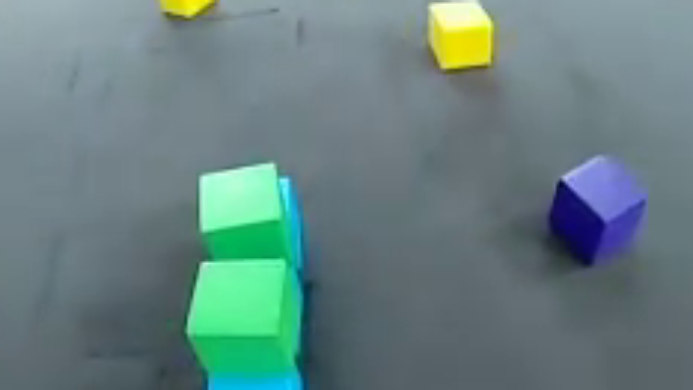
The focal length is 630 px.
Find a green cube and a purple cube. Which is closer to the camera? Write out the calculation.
Green cube: at (245, 308), depth: about 20.2 cm
Purple cube: at (602, 200), depth: about 24.2 cm
Depths: 20.2 < 24.2
Answer: green cube
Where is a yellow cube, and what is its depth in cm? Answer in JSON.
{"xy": [456, 25], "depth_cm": 33.1}
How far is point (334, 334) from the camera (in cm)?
25.9
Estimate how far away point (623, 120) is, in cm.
31.1
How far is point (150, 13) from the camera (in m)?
0.45
